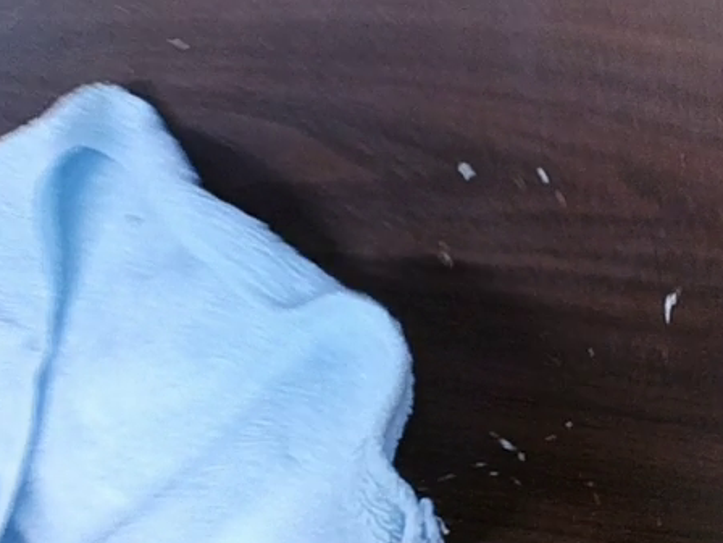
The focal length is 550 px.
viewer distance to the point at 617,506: 0.120m
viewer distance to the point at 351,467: 0.138m
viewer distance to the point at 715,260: 0.121m
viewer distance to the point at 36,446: 0.181m
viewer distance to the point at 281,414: 0.149m
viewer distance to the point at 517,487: 0.130m
